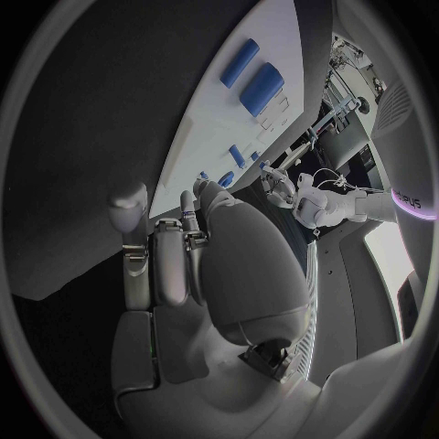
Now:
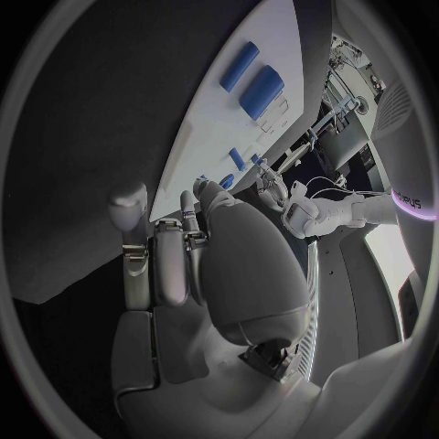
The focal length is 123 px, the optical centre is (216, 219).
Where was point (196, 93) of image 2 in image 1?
[196, 89]
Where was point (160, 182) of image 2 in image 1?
[160, 177]
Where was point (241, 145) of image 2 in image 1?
[242, 143]
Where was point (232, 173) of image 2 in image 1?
[232, 170]
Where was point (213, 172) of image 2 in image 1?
[213, 169]
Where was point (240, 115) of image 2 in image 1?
[241, 112]
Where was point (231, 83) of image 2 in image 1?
[232, 79]
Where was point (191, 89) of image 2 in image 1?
[192, 84]
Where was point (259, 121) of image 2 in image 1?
[259, 118]
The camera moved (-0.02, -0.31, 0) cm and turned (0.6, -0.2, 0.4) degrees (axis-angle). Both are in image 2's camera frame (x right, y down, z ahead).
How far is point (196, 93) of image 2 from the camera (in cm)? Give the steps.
Same point in image 1: (196, 89)
Lens distortion: too large to triangulate
Estimated depth ≈ 10.3 cm
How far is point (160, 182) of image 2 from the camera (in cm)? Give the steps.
Same point in image 1: (160, 177)
Lens distortion: too large to triangulate
Estimated depth ≈ 18.4 cm
